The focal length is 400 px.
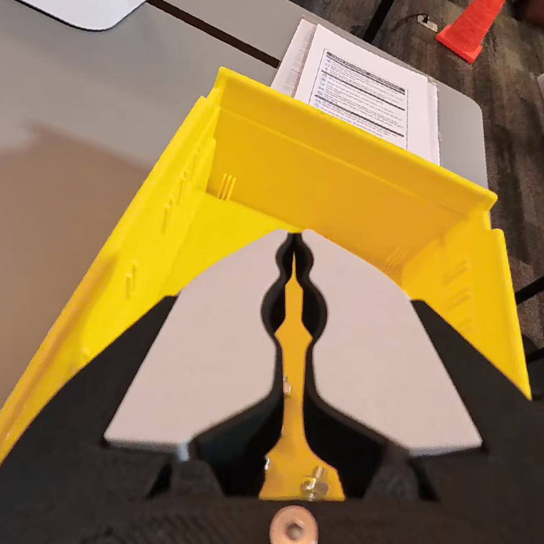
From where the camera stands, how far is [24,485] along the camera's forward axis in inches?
2.45

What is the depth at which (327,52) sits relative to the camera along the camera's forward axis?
510 mm

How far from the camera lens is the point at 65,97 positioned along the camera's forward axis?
1.110ft

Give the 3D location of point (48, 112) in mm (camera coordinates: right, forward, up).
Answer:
(-176, 326, 129)

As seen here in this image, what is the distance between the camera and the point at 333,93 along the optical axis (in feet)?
1.529

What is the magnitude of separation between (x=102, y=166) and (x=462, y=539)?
327mm

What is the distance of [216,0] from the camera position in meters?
0.492

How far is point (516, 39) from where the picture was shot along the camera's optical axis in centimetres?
300.1

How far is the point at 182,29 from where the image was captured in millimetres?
439

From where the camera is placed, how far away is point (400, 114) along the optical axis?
1.611 ft

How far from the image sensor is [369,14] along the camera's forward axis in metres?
2.324

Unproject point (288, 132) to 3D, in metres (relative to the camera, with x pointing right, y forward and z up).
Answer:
(0.013, 0.271, 0.097)

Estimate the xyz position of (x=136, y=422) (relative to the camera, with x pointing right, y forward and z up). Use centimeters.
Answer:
(-2.2, 7.0, -2.5)

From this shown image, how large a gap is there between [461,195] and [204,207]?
0.195 metres

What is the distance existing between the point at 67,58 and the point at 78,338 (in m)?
0.316
